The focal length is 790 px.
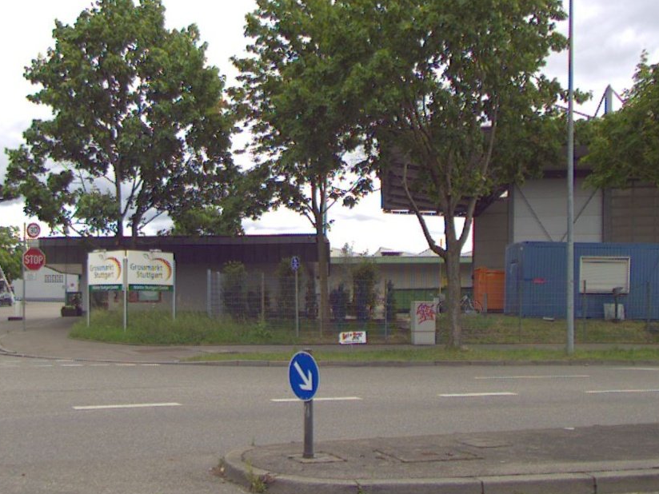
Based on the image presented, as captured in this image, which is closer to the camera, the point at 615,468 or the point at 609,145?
the point at 615,468

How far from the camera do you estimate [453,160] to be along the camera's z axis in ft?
88.6

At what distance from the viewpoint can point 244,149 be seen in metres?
29.2

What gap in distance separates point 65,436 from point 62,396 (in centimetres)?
298

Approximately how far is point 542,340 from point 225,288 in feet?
40.6

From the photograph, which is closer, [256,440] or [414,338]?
[256,440]

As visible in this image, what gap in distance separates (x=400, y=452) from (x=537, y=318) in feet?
84.3

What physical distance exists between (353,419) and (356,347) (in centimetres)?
1185

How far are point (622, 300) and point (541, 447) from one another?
27.5 meters

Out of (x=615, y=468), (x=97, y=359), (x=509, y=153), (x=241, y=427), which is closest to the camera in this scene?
(x=615, y=468)

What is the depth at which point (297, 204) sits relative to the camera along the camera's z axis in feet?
94.4

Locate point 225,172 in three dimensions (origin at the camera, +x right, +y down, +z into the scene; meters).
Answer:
(-4.17, -2.84, 31.07)

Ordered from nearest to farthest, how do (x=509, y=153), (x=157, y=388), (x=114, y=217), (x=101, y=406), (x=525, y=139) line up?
(x=101, y=406) → (x=157, y=388) → (x=525, y=139) → (x=509, y=153) → (x=114, y=217)

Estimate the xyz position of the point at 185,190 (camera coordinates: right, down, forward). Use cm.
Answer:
(-577, -216, 3099)

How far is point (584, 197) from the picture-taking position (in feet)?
152

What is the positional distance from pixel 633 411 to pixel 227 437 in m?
6.25

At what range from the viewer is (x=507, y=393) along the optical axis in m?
12.7

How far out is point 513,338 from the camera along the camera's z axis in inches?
1076

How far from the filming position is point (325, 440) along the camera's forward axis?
7.38 metres

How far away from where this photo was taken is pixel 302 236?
1347 inches

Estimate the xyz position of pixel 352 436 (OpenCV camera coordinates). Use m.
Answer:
(0.20, 1.73, 7.47)

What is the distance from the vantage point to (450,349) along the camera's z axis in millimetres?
22126

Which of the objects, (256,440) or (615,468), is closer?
(615,468)
